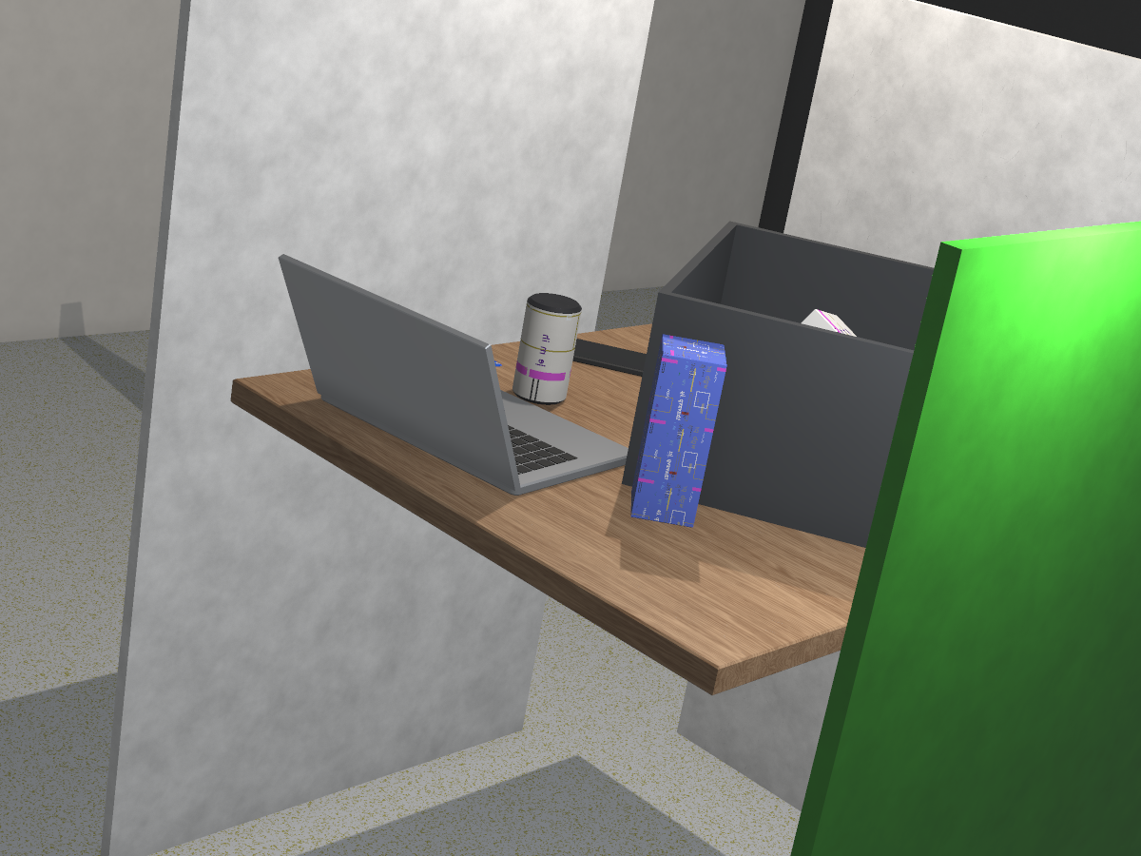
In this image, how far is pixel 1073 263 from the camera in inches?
59.78

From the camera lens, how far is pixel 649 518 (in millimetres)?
1924

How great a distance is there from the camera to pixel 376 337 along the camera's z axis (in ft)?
6.330

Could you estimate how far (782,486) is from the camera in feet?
6.430

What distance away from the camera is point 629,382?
7.678 feet

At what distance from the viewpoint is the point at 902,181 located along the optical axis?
8.532 feet

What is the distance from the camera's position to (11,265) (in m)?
4.183

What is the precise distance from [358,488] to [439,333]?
0.721 metres

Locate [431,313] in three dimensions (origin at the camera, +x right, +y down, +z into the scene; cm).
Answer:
(-18.9, -15.5, 249.5)

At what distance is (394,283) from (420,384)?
1.737 feet

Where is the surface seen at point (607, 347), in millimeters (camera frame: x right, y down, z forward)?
(48, -106, 2435)

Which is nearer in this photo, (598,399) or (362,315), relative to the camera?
(362,315)

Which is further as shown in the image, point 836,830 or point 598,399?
point 598,399

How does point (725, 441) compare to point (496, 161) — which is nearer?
point (725, 441)

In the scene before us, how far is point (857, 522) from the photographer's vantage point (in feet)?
6.394

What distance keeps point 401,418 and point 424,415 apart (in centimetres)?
4.8

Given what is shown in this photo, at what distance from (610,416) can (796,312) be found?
28.3 centimetres
